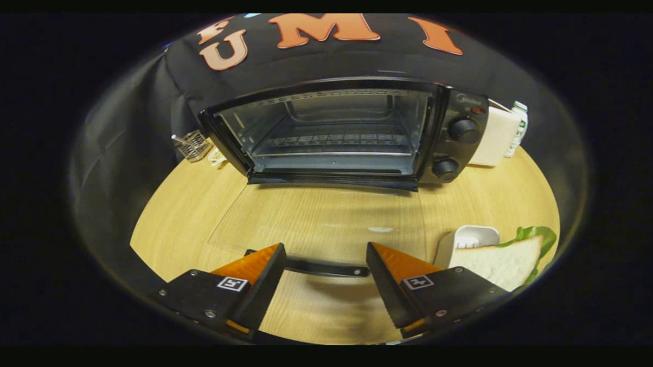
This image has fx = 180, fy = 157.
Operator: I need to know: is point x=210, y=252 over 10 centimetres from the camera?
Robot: Yep
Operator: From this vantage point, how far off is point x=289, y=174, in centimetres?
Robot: Approx. 28.1 centimetres
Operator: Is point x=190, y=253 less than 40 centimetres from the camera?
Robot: Yep
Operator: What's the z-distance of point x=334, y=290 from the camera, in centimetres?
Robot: Approx. 17.7 centimetres
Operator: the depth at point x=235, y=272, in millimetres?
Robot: Approx. 87 millimetres
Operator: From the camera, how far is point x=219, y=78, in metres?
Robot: Approx. 0.553 metres
